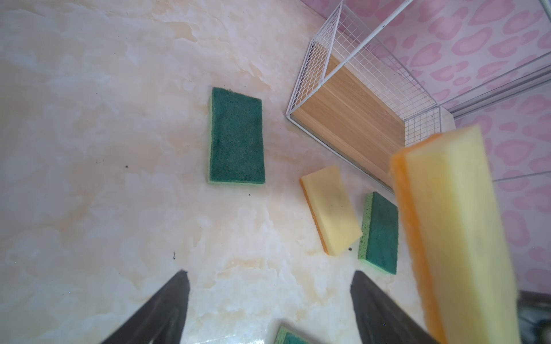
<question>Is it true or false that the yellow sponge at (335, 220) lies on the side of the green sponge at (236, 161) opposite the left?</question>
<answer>true</answer>
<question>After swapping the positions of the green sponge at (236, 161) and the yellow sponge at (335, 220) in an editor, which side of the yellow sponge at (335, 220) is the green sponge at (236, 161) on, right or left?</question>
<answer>right</answer>
